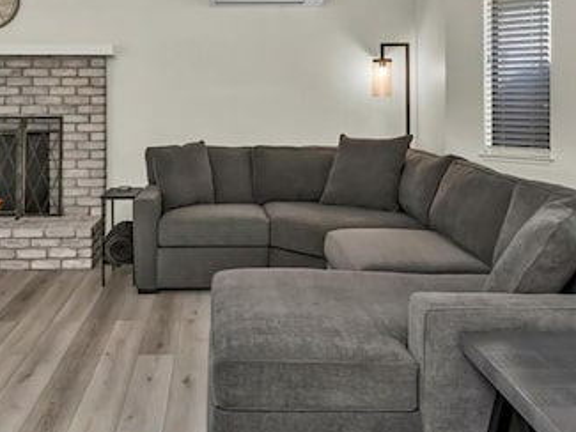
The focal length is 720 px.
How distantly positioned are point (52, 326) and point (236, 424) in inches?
83.4

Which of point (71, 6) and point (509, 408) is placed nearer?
point (509, 408)

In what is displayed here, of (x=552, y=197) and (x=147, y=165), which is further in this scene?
(x=147, y=165)

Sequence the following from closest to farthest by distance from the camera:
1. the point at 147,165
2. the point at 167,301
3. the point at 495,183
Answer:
the point at 495,183 < the point at 167,301 < the point at 147,165

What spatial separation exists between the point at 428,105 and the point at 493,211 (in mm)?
2321

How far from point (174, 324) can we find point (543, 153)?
2578mm

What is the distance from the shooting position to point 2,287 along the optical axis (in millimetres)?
4719

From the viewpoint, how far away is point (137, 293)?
184 inches

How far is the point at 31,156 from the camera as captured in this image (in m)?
5.82

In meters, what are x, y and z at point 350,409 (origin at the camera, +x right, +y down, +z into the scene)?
(0.18, 0.56, 2.13)

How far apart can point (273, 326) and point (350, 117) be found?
3964mm

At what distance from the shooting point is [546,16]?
4.68 meters

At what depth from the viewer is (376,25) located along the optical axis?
5982 millimetres

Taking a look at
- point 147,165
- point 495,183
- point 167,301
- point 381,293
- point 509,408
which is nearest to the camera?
point 509,408

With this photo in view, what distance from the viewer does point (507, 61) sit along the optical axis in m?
4.93

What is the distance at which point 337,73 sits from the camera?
5.98m

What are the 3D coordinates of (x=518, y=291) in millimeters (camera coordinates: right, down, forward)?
(717, 234, 2330)

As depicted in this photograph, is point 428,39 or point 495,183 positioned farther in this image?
point 428,39

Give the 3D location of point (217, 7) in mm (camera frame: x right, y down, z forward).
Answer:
(-578, -1691, 5817)

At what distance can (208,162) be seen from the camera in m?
5.35

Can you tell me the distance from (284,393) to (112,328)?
2.03m

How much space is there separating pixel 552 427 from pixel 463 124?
3.93 m

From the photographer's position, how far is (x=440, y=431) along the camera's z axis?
2.15 m
